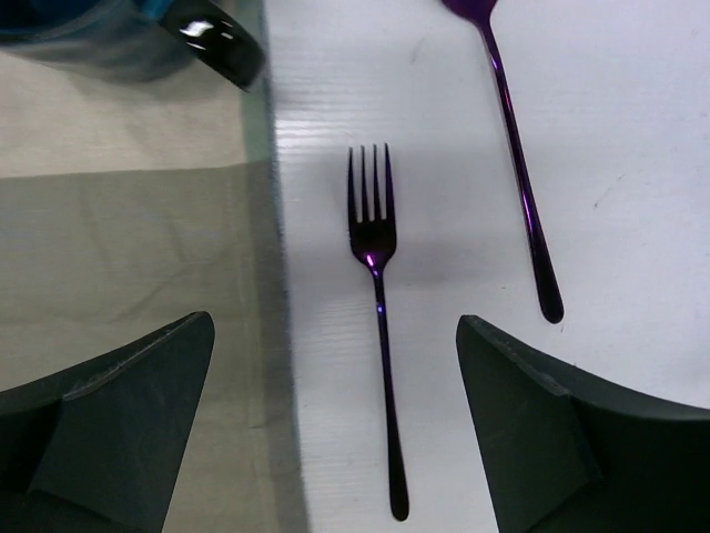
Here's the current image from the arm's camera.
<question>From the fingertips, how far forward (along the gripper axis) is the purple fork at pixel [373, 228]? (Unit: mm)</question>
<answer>69 millimetres.</answer>
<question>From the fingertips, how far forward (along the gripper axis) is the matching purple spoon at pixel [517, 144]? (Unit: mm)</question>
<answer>98 millimetres.</answer>
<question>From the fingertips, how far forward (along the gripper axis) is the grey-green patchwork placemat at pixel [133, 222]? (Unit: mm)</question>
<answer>61 millimetres.</answer>
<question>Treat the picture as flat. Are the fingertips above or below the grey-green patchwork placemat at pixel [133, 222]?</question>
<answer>Below.</answer>
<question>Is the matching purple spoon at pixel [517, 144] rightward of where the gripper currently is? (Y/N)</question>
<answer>Y.</answer>
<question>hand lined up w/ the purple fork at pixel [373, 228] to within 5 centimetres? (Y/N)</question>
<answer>Y.</answer>
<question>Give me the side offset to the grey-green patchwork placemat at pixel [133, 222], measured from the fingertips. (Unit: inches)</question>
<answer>Left by 3.7 inches.</answer>
